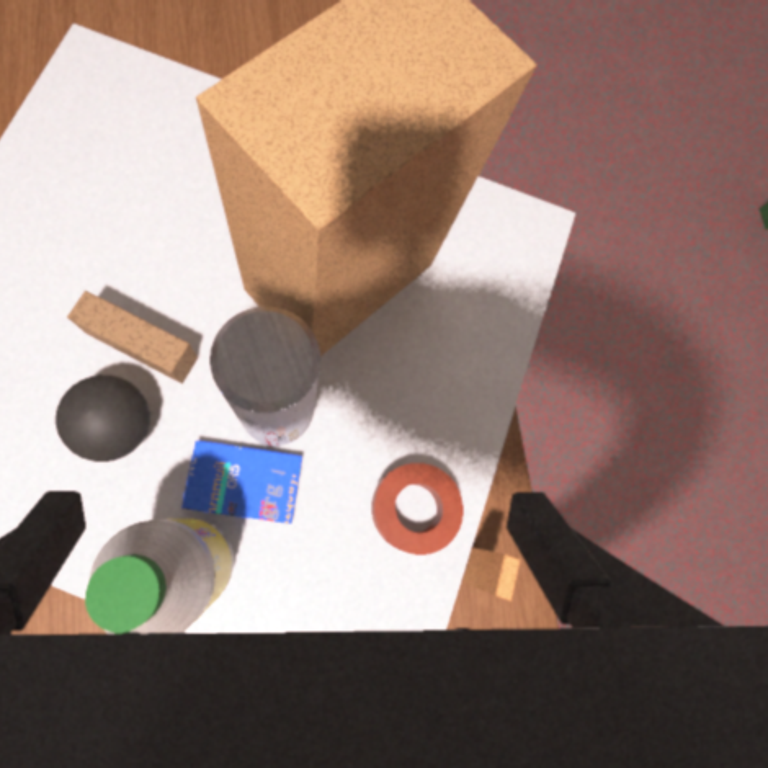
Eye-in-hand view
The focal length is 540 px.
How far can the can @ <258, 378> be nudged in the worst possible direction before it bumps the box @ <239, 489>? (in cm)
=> 0.4
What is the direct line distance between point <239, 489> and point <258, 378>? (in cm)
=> 13.3
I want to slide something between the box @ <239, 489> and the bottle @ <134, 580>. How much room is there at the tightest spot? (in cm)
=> 0.5
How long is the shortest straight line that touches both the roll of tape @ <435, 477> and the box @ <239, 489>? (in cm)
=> 5.2
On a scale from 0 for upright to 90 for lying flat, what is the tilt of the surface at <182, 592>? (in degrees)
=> 31
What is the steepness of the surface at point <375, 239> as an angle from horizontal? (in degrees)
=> 90
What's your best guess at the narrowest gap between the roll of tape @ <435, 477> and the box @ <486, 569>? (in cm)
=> 1.7
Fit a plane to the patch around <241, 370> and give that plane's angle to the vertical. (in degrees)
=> 90
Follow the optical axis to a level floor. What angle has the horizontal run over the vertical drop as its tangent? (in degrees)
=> 16
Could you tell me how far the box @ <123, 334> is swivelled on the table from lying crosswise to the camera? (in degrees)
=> 26
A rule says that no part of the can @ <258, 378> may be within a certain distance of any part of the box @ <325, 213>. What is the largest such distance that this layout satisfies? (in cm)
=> 1.4
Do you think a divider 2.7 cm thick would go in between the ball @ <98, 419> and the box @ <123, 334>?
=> No.
